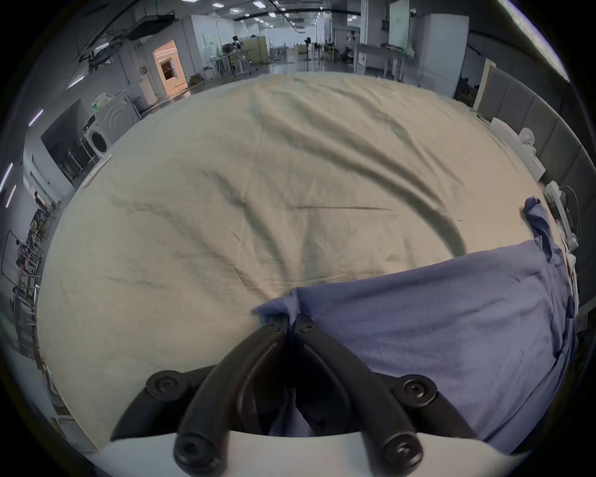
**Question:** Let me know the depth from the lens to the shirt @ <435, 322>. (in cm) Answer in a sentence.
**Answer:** The shirt @ <435, 322> appears at a camera distance of 8.6 cm.

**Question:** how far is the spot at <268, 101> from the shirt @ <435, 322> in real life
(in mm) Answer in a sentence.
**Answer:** The real-world distance between the shirt @ <435, 322> and the spot at <268, 101> is approximately 403 mm.

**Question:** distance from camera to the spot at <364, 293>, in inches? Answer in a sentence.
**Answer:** From the viewpoint of this photo, the spot at <364, 293> is 3.9 in away.

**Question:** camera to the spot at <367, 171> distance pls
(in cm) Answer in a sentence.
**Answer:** The estimated depth of the spot at <367, 171> from the camera is 14.9 cm.

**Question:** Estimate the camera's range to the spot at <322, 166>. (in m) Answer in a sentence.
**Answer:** Looking through the camera, the spot at <322, 166> is about 0.154 m away.

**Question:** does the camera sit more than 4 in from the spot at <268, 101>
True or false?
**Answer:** true

